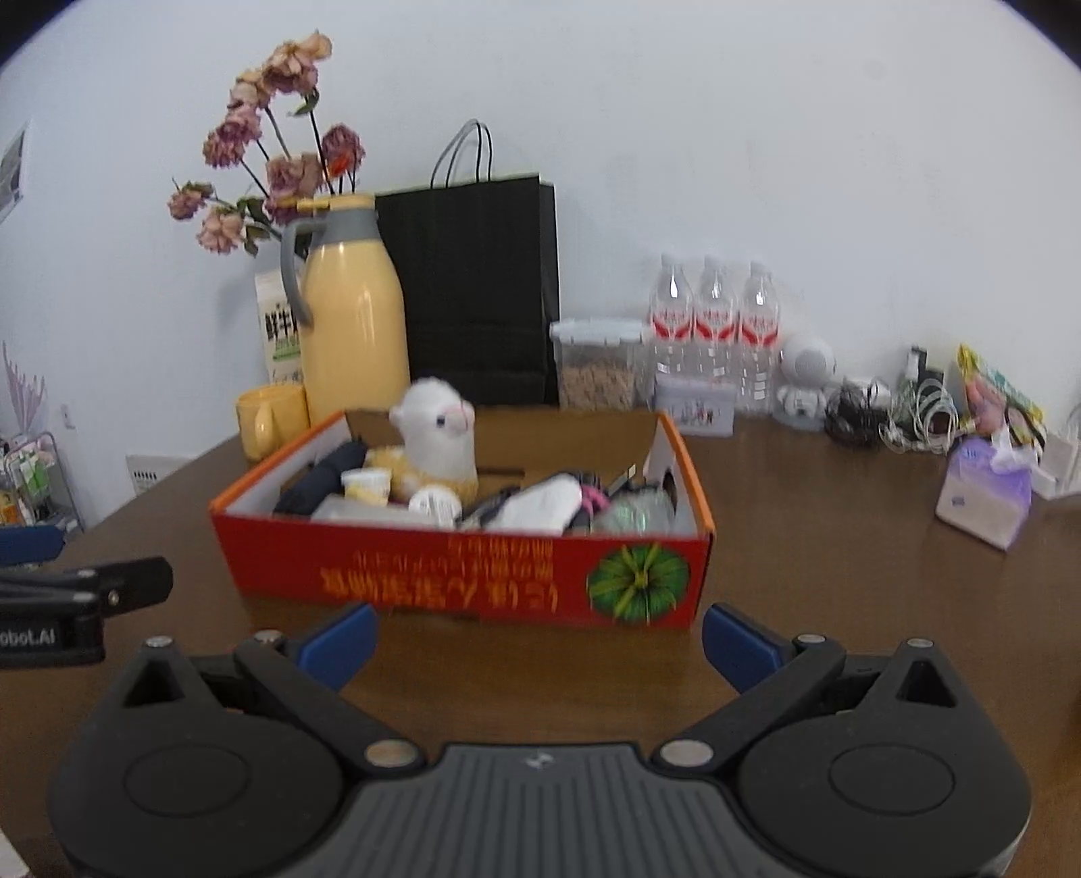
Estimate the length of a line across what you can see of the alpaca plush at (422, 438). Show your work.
Physical span ≈ 8.3 cm
Edge pixels: (421, 488), (425, 379)
Span in pixels = √((425 - 421)² + (488 - 379)²) = 109 px
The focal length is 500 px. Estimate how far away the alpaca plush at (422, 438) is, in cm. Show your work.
Depth = focal length × physical span / span in pixels = 500 × 8.3 / 109 = 38.1 cm
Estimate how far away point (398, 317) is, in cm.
57.3
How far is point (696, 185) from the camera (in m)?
0.596
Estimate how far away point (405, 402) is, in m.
0.365
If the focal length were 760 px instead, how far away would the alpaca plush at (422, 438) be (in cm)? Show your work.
Depth = focal length × physical span / span in pixels = 760 × 8.3 / 109 = 57.9 cm
